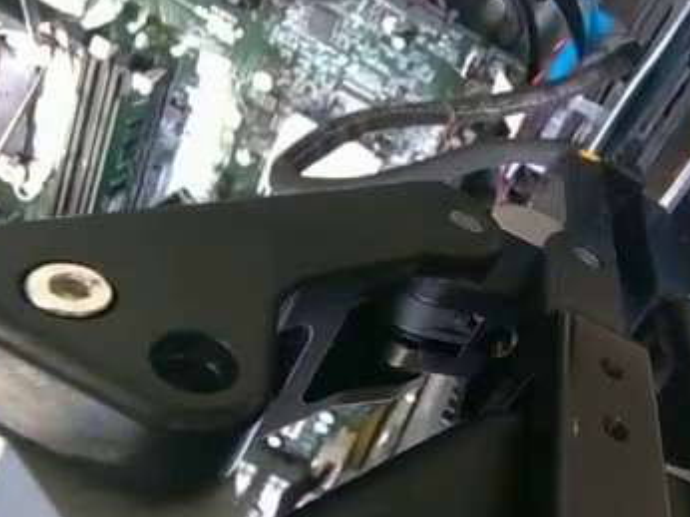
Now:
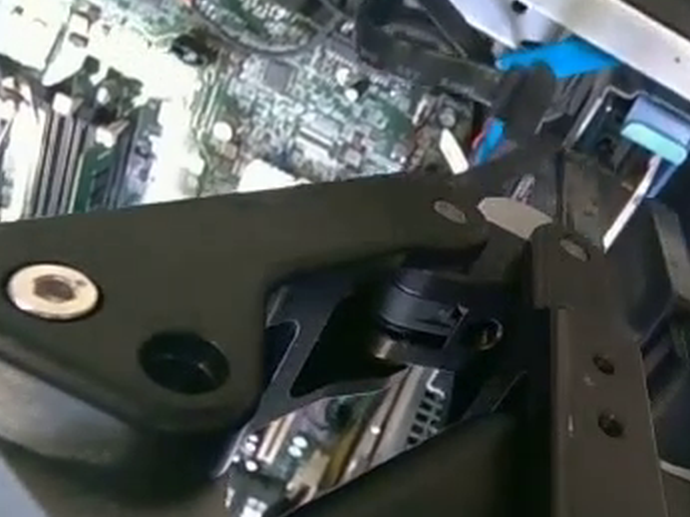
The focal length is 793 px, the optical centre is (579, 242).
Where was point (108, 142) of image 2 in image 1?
[145, 90]
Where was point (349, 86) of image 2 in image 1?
[396, 36]
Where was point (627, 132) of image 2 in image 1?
out of view
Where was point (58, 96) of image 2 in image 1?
[96, 39]
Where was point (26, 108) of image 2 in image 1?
[62, 55]
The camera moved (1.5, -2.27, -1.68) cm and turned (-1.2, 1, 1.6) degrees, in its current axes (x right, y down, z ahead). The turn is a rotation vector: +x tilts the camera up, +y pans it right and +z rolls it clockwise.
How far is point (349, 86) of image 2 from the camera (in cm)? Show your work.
Match in image 1: (396, 36)
Lens distortion: small
Corrected for the turn = (396, 36) rotated by (1.2, -1, -1.6) degrees = (374, 23)
Disparity in y = 23 - 86 = -63 px
Pixels from centre = 23 - 242 = -219 px
Depth = (focal length * move down - pixels from centre * move ahead) / disparity = (793 * (-2.27) - (-219) * (-1.68)) / (-63) = (-1800.11 - 367.92) / (-63) = -2168.03 / (-63) = 34.4 cm
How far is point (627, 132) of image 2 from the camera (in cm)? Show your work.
Match in image 1: out of view, so can't triangulate
Estimated depth ≈ 18.5 cm
